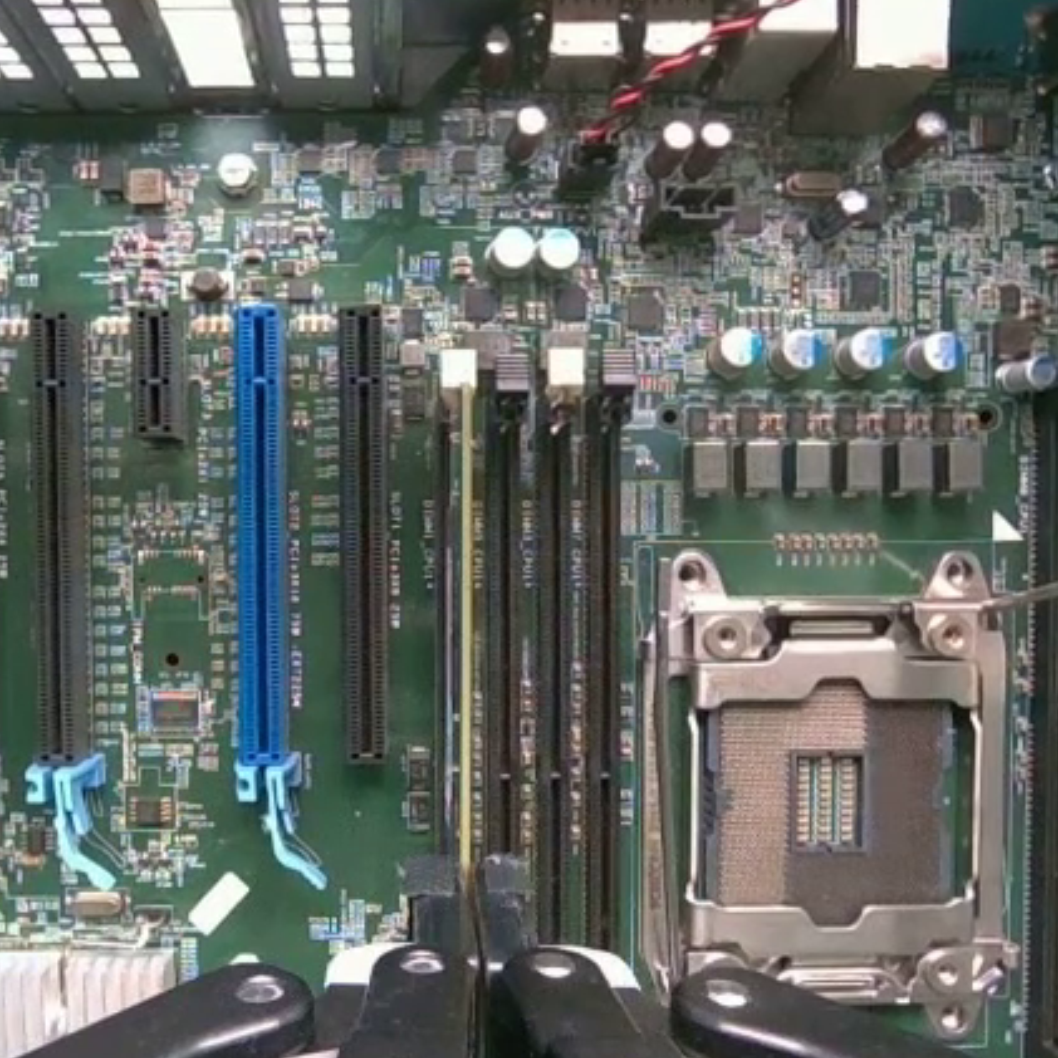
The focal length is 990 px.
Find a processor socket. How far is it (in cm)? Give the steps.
Location: (833, 770)
Opposite edges: (648, 792), (1004, 795)
Size in the image = √((1004 − 648)² + (795 − 792)²) = 356 px
Real size ≈ 7.5 cm
Depth = focal length × real size / size in the image = 990 × 7.5 / 356 = 20.9 cm
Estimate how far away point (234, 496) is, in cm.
20.4
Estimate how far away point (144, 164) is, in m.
0.201
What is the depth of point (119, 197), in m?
0.202
